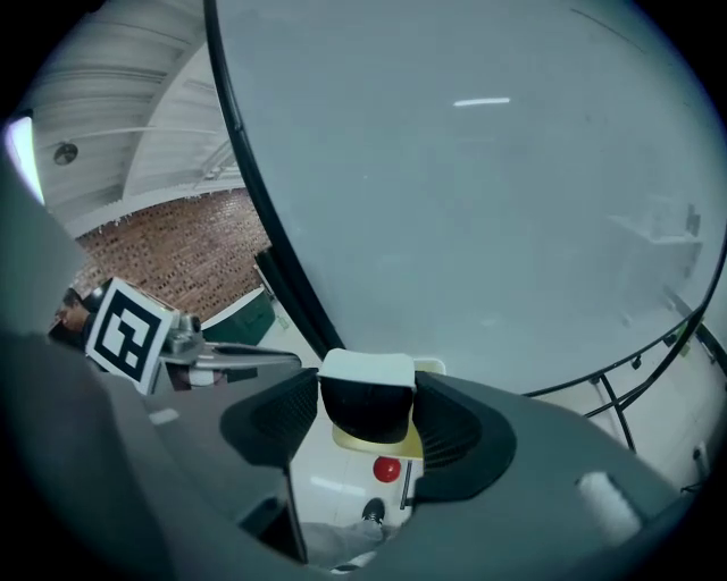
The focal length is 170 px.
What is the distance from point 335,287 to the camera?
0.156 meters

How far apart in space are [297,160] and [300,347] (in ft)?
6.400

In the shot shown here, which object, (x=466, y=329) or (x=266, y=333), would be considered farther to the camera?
(x=266, y=333)

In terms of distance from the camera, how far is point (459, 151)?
79 mm

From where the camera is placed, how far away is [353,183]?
4.12 inches

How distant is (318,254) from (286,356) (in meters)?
0.124

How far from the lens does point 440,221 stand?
106 millimetres

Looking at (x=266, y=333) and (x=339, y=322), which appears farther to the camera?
(x=266, y=333)

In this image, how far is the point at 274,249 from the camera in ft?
0.473

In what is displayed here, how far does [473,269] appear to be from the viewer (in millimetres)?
118

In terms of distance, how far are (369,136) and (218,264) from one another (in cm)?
319.2

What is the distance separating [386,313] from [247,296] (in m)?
2.865

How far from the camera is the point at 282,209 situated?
124mm

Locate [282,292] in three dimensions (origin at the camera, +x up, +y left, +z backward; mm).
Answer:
(-4, 81, -158)

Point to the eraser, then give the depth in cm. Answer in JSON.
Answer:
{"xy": [366, 385], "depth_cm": 7.6}

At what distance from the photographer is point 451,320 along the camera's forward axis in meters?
0.148

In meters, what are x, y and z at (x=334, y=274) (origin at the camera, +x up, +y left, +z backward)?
(0.012, 0.027, -0.149)
